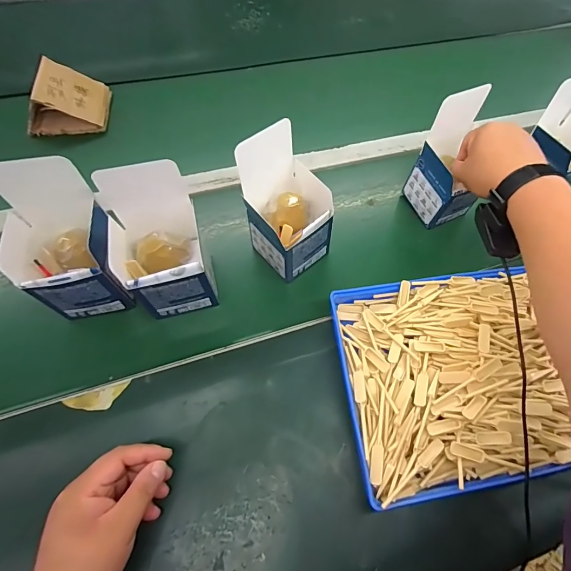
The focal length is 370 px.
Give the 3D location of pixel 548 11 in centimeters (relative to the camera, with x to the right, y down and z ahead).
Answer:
(67.5, -70.4, 81.3)

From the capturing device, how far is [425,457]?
0.373 metres

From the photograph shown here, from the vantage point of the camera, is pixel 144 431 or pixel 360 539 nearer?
pixel 360 539

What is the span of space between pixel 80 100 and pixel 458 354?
689 mm

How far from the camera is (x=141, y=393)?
455mm

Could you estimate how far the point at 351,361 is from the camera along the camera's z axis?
42.8 cm

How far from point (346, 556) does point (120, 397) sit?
295 mm

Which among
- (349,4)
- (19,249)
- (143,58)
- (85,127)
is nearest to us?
(19,249)

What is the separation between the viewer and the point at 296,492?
408mm

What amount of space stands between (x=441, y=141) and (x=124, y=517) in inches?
21.06

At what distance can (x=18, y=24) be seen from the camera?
31.70 inches

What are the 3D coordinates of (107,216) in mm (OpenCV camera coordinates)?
(-188, -76, 417)

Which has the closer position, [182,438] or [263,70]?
[182,438]

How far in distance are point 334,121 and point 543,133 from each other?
0.452 meters

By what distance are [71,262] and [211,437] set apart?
25.4 cm

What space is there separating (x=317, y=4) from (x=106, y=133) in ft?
1.893

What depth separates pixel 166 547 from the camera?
15.30 inches

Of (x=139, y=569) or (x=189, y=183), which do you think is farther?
(x=189, y=183)

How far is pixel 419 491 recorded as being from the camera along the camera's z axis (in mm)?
366

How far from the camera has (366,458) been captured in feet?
1.235

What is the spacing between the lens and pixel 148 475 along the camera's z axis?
0.371 m

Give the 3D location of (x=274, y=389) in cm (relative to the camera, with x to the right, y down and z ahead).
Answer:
(-0.9, 12.2, 44.9)

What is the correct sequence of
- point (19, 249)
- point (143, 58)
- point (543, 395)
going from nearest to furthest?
1. point (543, 395)
2. point (19, 249)
3. point (143, 58)
